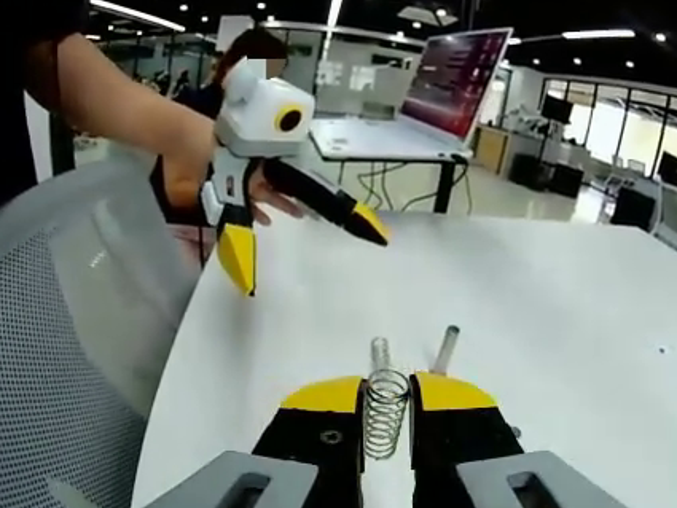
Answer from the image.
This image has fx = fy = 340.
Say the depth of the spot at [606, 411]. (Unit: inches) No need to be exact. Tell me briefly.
9 inches or so.
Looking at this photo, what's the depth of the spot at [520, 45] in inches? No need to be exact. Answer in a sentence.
It's roughly 173 inches from the lens.
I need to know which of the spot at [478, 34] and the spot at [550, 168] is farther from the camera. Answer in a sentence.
That would be the spot at [550, 168].
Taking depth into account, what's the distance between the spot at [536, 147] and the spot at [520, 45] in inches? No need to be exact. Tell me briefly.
Approximately 79 inches.
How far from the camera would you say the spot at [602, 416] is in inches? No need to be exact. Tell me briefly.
Around 9 inches.
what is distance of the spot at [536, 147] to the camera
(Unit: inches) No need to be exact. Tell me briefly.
Looks like 170 inches.
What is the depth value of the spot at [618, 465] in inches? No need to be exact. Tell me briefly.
Somewhere near 7 inches.
